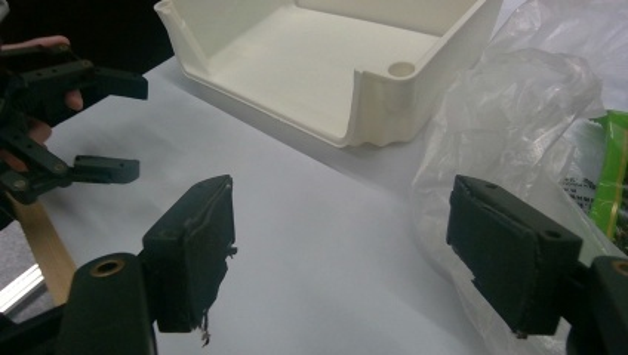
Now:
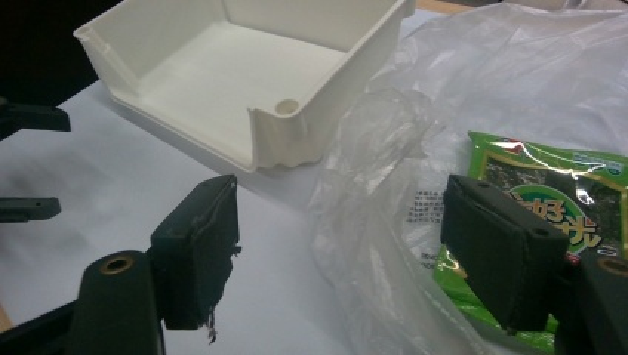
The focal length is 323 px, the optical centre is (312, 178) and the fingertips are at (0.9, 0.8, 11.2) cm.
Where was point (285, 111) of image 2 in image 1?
[399, 74]
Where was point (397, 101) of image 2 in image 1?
[540, 61]
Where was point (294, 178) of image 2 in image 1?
[382, 158]
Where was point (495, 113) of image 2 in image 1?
[619, 94]
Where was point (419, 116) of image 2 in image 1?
[577, 74]
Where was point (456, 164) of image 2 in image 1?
[578, 148]
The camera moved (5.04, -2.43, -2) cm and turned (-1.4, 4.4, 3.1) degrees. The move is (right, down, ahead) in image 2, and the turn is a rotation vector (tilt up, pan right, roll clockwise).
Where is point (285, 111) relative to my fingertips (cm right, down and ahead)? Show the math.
Same point in image 1: (399, 74)
Lens distortion: small
With the camera's turn undone = (399, 74) rotated by (1.4, -4.4, -3.1) degrees = (368, 63)
Shift in x = 368 - 285 = 83 px
Pixels from centre = 368 - 312 = 56 px
Depth = (focal length * move right - pixels from centre * move ahead) / shift = (323 * 5.04 - 56 * (-2)) / 83 = (1627.92 - (-112)) / 83 = 1739.92 / 83 = 21.0 cm
Right of the camera = (x - centre x) * depth / focal length = (285 - 312) * 21.0 / 323 = -1.8 cm
Down from the camera = (y - centre y) * depth / focal length = (111 - 178) * 21.0 / 323 = -4.4 cm
From the fingertips = (right, down, depth) - fingertips = (-1.8, -4.4, 21.0) - (0.9, 0.8, 11.2) = (-2.7, -5.2, 9.8) cm
Would the fingertips close on that exact spot? no
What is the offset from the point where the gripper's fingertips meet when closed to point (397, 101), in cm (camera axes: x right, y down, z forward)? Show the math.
Same point in image 1: (540, 61)
Lens distortion: small
With the camera's turn undone = (540, 61) rotated by (1.4, -4.4, -3.1) degrees = (500, 47)
Shift in x = 500 - 397 = 103 px
Pixels from centre = 500 - 312 = 188 px
Depth = (focal length * move right - pixels from centre * move ahead) / shift = (323 * 5.04 - 188 * (-2)) / 103 = (1627.92 - (-376)) / 103 = 2003.92 / 103 = 19.5 cm
Right of the camera = (x - centre x) * depth / focal length = (397 - 312) * 19.5 / 323 = 5.1 cm
Down from the camera = (y - centre y) * depth / focal length = (101 - 178) * 19.5 / 323 = -4.6 cm
From the fingertips = (right, down, depth) - fingertips = (5.1, -4.6, 19.5) - (0.9, 0.8, 11.2) = (4.2, -5.4, 8.3) cm
Would the fingertips close on that exact spot? no
